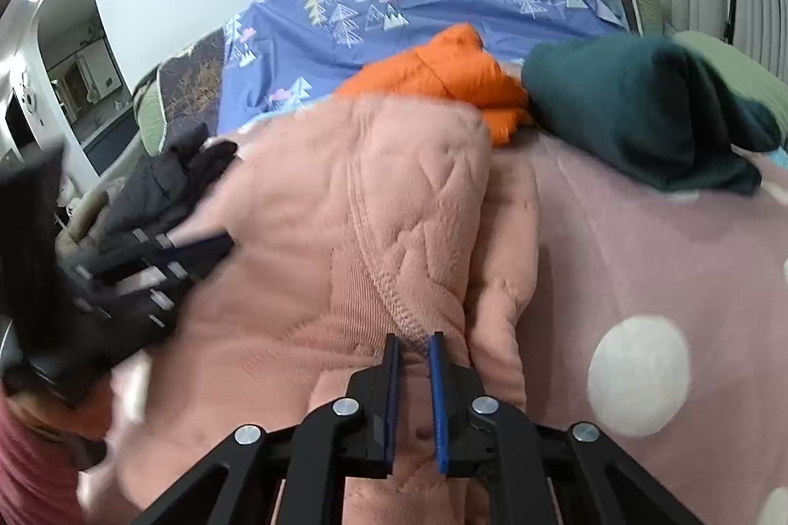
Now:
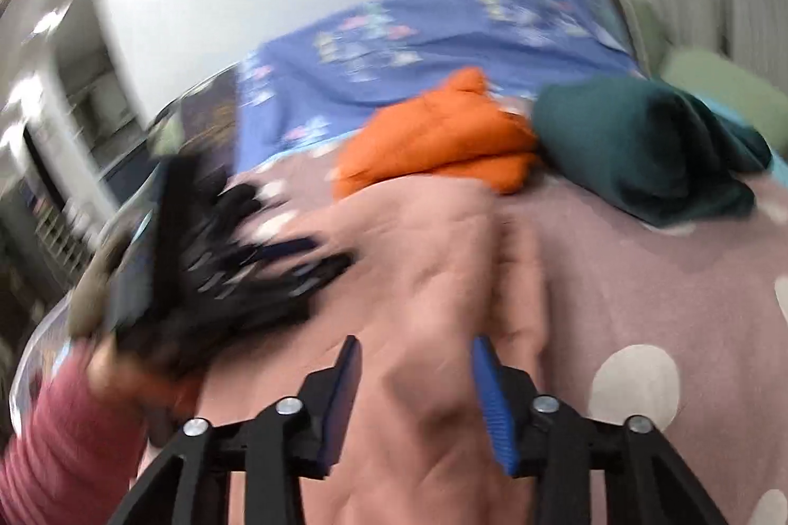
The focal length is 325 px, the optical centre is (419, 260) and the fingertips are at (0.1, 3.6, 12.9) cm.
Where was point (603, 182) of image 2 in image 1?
[603, 139]
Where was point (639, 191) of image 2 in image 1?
[643, 150]
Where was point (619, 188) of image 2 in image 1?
[621, 145]
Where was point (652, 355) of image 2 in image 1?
[659, 328]
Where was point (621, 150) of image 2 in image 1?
[625, 103]
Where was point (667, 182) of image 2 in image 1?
[673, 143]
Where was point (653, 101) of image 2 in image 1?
[661, 53]
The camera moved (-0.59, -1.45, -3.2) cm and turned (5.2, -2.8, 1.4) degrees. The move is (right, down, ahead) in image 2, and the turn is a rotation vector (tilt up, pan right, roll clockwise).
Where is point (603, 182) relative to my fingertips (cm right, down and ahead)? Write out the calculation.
Match in image 1: (603, 139)
Lens distortion: too large to triangulate
Depth: about 28.2 cm
Right of the camera: about 18.4 cm
Down from the camera: about -7.8 cm
From the fingertips = (right, down, depth) - fingertips = (18.4, -7.8, 28.2) - (0.1, 3.6, 12.9) = (18.3, -11.4, 15.3) cm
Is that point where the fingertips would close? no
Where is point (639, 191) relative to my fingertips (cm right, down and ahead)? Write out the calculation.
Match in image 1: (643, 150)
Lens distortion: too large to triangulate
Depth: about 25.1 cm
Right of the camera: about 20.8 cm
Down from the camera: about -6.5 cm
From the fingertips = (right, down, depth) - fingertips = (20.8, -6.5, 25.1) - (0.1, 3.6, 12.9) = (20.7, -10.1, 12.2) cm
Is that point where the fingertips would close? no
